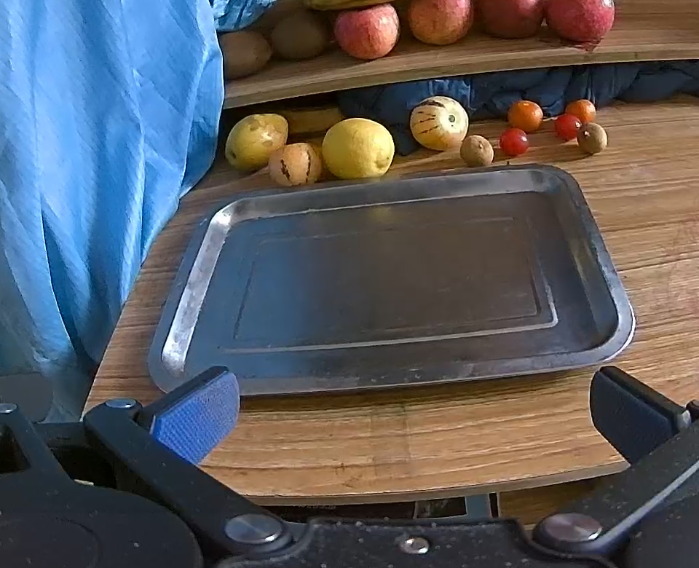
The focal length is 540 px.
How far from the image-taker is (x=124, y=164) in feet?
1.33

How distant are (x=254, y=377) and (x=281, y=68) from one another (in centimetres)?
33.3

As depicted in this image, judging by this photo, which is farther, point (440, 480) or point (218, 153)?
point (218, 153)

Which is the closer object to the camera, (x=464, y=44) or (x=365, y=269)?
(x=365, y=269)

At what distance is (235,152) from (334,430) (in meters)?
0.29

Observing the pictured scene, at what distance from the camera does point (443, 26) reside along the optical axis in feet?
1.53

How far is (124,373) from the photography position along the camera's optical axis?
35.2 centimetres

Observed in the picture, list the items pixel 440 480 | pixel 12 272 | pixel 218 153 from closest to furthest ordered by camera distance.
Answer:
pixel 440 480
pixel 12 272
pixel 218 153

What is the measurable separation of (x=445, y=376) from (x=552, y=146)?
267 mm

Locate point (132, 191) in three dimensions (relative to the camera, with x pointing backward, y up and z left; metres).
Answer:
(-0.406, 0.070, 0.174)

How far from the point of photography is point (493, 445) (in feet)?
0.88

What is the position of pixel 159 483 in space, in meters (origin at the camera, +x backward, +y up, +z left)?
(-0.069, -0.028, 0.027)

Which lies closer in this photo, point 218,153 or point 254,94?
point 254,94

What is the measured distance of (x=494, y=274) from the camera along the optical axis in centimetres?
35.3

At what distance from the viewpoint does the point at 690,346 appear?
0.908 ft

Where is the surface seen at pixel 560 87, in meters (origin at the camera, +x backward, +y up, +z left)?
(-0.474, 0.190, -0.202)

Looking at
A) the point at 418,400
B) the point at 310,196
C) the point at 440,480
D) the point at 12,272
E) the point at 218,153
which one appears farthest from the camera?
the point at 218,153

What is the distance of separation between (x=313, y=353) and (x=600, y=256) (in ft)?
0.64

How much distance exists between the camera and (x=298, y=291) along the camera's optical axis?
1.244 ft

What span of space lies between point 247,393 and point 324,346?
6.0cm

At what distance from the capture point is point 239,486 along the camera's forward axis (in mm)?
278

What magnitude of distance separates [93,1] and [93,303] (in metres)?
0.24

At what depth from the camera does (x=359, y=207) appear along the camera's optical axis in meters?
0.43
